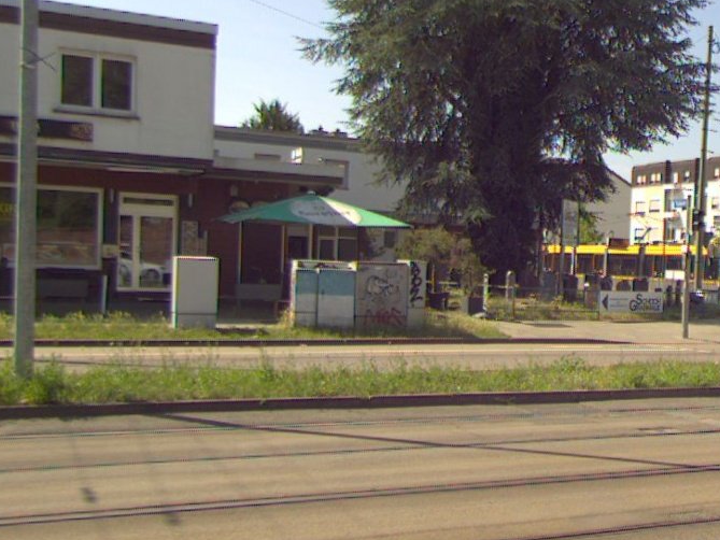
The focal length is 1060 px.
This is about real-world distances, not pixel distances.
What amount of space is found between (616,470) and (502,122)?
30.7 meters

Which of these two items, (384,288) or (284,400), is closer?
(284,400)

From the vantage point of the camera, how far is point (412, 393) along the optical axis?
11.3 m

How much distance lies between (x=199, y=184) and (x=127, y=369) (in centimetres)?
2071

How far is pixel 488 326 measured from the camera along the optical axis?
2356 centimetres

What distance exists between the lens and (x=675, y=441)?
8719mm

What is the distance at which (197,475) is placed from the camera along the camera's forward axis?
7445 millimetres

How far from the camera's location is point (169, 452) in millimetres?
8378

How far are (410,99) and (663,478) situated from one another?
30136 millimetres

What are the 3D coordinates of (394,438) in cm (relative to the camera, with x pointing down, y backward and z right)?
(137, -909, 31)

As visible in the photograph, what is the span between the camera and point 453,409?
10838mm

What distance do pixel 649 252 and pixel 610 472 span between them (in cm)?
6374

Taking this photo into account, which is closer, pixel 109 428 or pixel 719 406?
pixel 109 428

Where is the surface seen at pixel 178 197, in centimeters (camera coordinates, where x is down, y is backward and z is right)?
(-185, -3002, -467)

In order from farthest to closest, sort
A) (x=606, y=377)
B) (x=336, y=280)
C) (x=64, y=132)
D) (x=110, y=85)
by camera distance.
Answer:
(x=110, y=85)
(x=64, y=132)
(x=336, y=280)
(x=606, y=377)

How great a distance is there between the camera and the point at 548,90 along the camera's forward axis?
37.1 metres

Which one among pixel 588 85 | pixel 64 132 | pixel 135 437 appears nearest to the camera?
pixel 135 437

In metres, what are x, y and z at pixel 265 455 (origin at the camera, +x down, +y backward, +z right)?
(1.33, -8.13, -0.66)

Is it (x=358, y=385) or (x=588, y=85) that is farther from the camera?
(x=588, y=85)

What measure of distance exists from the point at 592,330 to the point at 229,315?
8.05m

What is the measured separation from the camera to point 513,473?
25.0 feet

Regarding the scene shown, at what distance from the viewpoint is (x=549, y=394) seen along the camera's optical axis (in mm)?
11895

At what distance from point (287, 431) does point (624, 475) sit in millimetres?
3148
